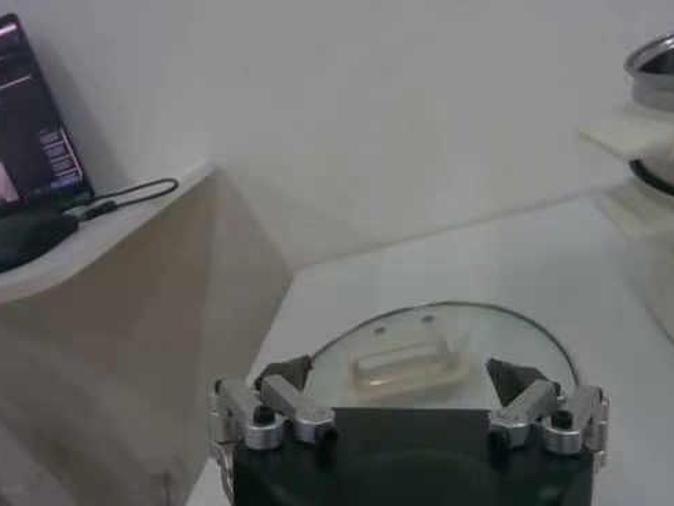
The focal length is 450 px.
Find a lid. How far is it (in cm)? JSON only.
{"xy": [406, 362], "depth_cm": 38.2}
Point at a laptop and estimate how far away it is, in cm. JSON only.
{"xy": [13, 171], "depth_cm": 66.6}
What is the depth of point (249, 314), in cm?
78.4
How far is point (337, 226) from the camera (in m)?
0.696
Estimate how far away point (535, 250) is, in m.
0.556
